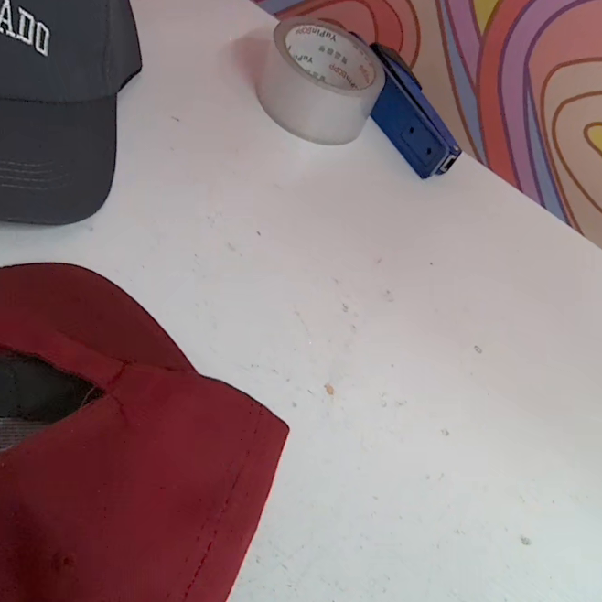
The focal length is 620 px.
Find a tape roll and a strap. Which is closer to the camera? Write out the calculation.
Tape roll: at (304, 108), depth ≈ 48.2 cm
Strap: at (5, 329), depth ≈ 26.8 cm
Comparison: 26.8 < 48.2
Closer to the camera: strap
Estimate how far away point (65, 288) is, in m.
0.308
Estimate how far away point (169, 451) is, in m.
0.242
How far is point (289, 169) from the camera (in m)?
0.469
